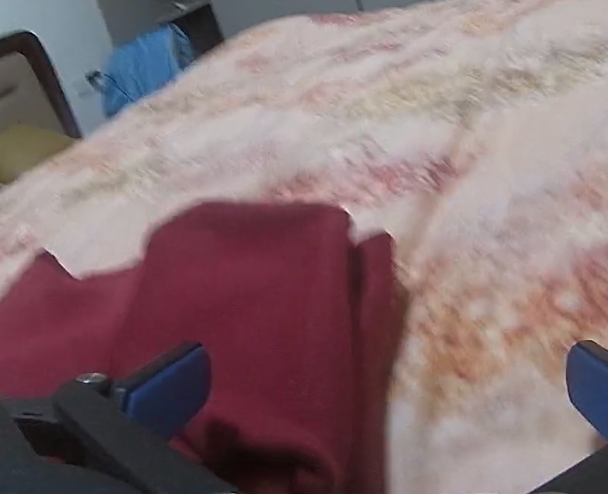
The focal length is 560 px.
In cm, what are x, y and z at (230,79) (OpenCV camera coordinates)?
(-20.5, -44.4, 145.7)

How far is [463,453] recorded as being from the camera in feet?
0.56

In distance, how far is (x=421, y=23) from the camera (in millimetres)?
1128

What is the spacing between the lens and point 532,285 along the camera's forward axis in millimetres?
220

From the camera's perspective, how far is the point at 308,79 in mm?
955

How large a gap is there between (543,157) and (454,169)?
2.48 inches

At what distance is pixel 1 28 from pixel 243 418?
2.76m

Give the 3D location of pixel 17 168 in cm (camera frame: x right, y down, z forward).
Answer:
(-99.5, -25.0, 173.7)

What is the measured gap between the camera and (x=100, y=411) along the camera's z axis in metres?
0.08

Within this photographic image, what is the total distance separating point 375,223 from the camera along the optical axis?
326 millimetres

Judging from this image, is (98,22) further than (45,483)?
Yes

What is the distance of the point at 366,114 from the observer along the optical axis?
0.55m

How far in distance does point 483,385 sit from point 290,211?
10.1 cm

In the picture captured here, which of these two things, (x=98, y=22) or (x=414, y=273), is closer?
(x=414, y=273)

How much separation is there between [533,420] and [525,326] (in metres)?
0.05

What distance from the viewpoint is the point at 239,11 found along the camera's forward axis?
2.96 meters

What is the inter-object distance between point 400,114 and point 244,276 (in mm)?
349

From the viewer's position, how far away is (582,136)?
0.31 metres

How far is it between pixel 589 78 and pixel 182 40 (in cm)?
274.0

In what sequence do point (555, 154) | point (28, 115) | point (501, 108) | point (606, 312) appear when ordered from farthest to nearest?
point (28, 115) > point (501, 108) > point (555, 154) > point (606, 312)

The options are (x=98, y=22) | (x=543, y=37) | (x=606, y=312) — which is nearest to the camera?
(x=606, y=312)

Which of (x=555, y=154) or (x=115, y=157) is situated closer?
(x=555, y=154)

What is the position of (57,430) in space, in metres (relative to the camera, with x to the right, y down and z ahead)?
(-0.043, 0.031, 0.085)
